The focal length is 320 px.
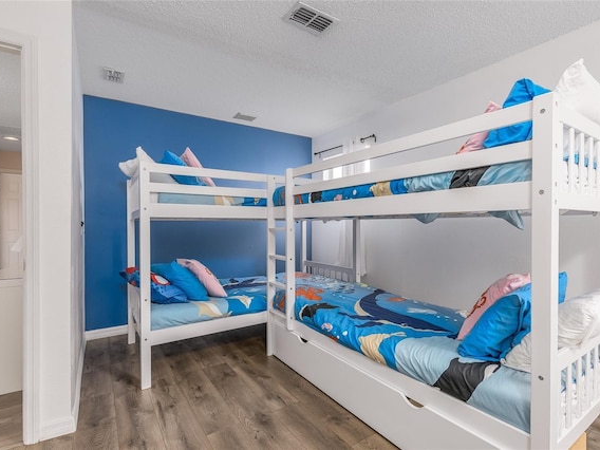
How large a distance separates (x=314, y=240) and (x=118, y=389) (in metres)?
2.86

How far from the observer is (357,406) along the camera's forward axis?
180cm

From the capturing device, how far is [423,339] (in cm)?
163

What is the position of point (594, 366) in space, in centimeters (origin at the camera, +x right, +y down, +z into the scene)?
(129, 62, 137)

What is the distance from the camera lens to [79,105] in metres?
2.71

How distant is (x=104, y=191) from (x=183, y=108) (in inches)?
47.7

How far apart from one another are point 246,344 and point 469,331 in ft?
6.65

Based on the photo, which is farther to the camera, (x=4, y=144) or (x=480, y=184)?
(x=4, y=144)

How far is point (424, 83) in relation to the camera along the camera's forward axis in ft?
9.58

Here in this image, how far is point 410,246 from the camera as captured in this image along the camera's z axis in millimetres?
3215

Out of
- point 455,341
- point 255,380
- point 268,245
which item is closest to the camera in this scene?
point 455,341

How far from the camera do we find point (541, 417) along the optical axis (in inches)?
41.6

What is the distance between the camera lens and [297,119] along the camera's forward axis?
3907 millimetres

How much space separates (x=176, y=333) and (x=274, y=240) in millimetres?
1016

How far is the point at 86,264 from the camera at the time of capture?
3185 millimetres

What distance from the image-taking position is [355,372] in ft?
5.93

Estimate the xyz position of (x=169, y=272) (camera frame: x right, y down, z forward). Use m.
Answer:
(-1.05, 0.38, 2.59)

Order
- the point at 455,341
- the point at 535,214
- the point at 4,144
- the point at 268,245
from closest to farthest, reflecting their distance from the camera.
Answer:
the point at 535,214 < the point at 455,341 < the point at 268,245 < the point at 4,144

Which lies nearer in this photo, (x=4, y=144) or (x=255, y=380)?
(x=255, y=380)

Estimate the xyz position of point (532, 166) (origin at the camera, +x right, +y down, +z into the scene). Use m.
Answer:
(0.80, -0.20, 1.08)

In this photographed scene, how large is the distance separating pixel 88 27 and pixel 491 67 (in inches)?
117

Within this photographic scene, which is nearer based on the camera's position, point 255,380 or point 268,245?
point 255,380

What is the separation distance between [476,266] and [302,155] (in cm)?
278
